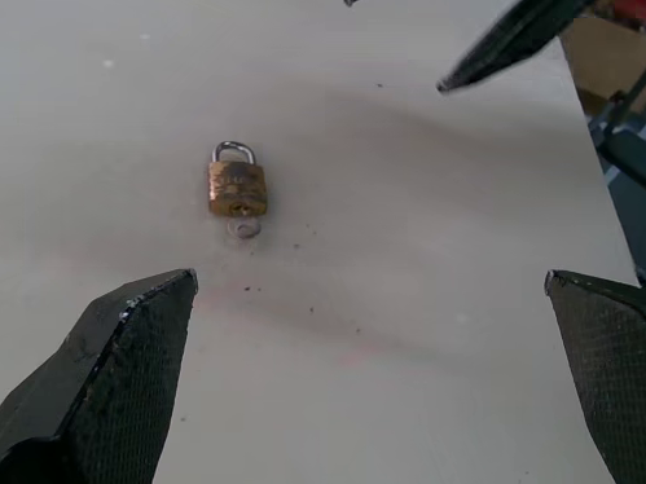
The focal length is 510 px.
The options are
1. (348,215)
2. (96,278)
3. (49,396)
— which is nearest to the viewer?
(49,396)

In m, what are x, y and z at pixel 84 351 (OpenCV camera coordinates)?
(-0.031, 0.014, 0.067)

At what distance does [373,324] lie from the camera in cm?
18.4

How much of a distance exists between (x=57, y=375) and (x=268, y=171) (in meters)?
0.174

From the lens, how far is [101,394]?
64mm

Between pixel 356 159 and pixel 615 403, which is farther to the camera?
pixel 356 159

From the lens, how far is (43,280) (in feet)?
0.540

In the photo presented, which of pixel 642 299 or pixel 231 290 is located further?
pixel 231 290

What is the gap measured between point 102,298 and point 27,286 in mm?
102

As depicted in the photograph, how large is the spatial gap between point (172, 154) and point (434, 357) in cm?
13.8

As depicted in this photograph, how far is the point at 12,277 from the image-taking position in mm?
163

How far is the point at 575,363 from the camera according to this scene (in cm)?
9.1

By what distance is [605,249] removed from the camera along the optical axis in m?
0.254

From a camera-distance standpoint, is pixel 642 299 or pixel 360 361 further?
pixel 360 361

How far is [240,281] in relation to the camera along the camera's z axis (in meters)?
0.184

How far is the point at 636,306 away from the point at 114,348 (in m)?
0.075

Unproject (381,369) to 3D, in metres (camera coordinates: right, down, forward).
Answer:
(0.020, 0.043, 0.172)

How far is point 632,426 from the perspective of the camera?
7.4 cm

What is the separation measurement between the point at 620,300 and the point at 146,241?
156 mm

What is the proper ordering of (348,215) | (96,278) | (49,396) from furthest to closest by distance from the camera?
(348,215) > (96,278) > (49,396)

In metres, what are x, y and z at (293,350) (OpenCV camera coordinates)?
(-0.010, 0.036, 0.168)

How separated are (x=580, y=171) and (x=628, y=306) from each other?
0.833 feet

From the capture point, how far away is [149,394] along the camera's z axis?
7.6 centimetres
